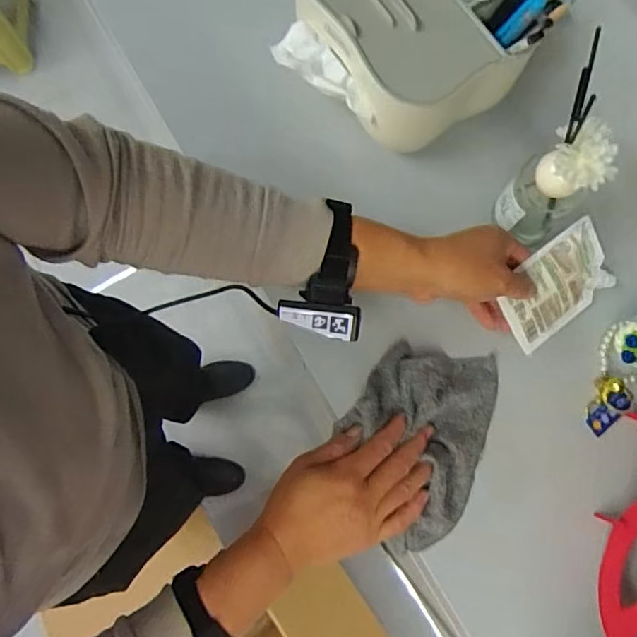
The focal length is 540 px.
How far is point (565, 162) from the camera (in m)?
0.412
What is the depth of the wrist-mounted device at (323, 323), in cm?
45.9
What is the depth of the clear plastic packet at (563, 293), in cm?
51.4
